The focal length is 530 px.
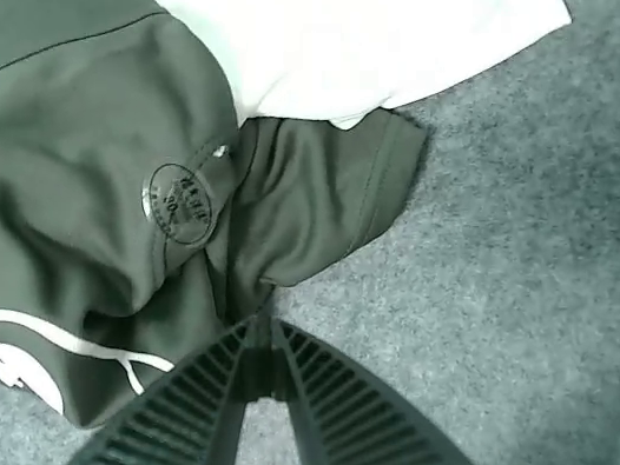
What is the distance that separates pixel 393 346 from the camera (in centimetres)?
23.9

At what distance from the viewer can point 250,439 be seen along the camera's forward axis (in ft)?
0.840

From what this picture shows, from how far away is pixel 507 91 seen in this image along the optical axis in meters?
0.228

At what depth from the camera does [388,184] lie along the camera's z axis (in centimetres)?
22.5

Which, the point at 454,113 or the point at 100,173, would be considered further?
the point at 454,113

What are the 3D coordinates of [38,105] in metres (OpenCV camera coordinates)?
(-0.099, -0.046, 0.193)

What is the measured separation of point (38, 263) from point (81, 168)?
3.8 centimetres

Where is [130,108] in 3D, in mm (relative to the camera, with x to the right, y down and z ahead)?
(-66, -45, 195)

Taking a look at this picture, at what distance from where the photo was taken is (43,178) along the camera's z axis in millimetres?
193

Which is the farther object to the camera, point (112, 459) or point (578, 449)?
point (578, 449)

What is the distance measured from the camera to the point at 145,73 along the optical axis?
0.198m

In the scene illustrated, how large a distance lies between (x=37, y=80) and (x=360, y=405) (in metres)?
0.169

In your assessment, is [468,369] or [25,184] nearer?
[25,184]

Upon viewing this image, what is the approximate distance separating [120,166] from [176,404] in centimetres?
12.1

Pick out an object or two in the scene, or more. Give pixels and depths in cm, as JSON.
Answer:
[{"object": "dark green shirt", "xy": [55, 193], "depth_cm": 19.4}, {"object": "white shirt", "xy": [362, 27], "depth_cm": 21.5}]

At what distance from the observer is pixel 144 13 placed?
209 millimetres

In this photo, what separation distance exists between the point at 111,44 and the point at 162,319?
10.8 centimetres

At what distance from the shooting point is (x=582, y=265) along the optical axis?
0.729ft
